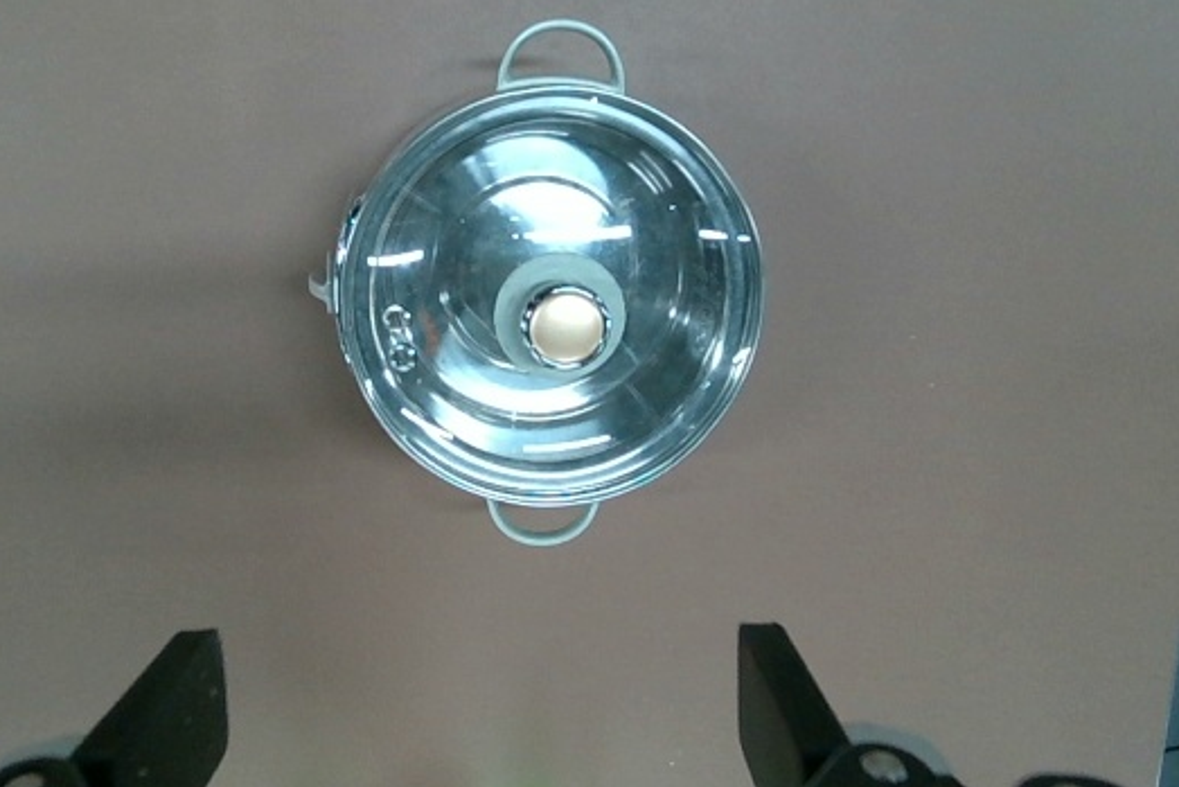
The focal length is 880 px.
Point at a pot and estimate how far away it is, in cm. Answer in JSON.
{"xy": [542, 292], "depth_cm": 44.9}
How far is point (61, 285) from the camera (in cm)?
58.8
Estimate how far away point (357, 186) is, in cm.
59.3
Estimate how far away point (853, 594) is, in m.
0.70
